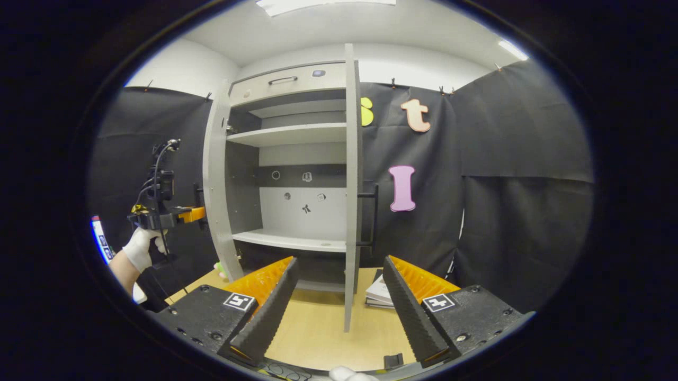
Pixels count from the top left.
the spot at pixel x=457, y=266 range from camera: 0.940 m
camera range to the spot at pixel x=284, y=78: 0.461 m
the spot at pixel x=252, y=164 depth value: 0.748 m
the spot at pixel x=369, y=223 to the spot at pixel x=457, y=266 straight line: 0.808 m
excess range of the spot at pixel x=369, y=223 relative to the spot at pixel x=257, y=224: 0.250 m
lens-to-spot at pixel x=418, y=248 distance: 1.052 m
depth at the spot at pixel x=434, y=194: 1.004 m
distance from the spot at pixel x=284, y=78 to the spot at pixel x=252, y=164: 0.486 m
